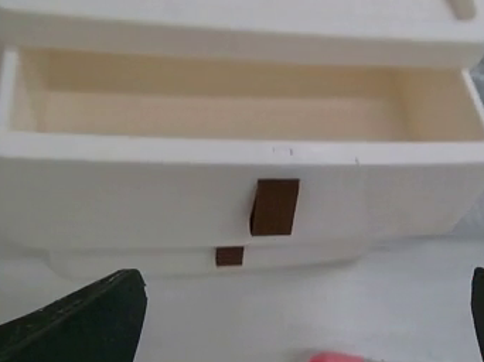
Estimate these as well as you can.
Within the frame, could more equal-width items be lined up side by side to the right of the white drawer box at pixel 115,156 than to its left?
Yes
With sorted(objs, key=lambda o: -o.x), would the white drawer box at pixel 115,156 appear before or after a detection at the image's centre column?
After
